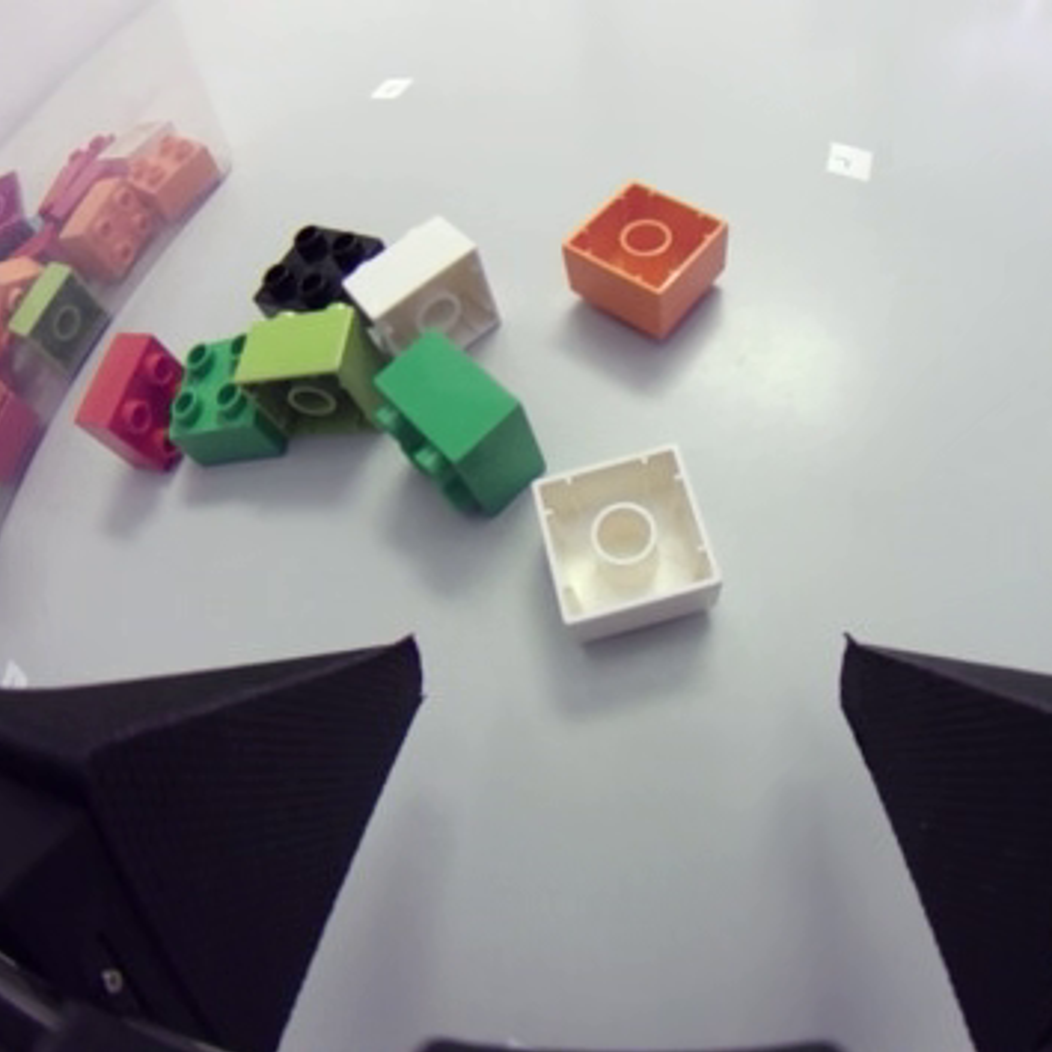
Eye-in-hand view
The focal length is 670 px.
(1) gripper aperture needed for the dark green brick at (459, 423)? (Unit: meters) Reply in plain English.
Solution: That'd be about 0.026 metres.
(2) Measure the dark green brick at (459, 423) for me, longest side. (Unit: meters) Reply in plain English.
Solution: Probably 0.043 metres.
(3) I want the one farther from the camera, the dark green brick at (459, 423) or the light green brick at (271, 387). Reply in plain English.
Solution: The light green brick, I'd say.
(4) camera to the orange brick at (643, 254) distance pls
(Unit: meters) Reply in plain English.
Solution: About 0.164 metres.
